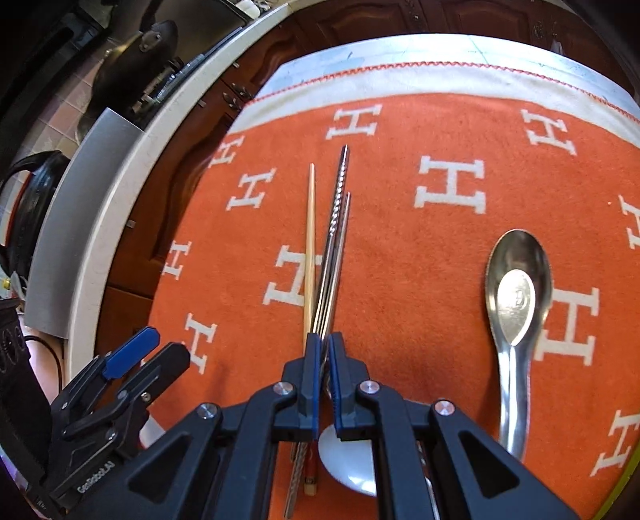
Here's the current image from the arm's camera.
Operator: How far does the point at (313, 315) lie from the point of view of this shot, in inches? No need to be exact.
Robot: 6 inches
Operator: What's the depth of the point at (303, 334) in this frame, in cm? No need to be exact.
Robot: 15 centimetres
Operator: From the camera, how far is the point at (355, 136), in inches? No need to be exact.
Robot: 7 inches
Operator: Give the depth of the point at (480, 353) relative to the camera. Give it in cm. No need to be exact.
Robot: 10 centimetres
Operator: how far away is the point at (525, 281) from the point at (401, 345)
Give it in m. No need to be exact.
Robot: 0.08 metres
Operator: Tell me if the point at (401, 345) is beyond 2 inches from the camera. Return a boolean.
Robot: true
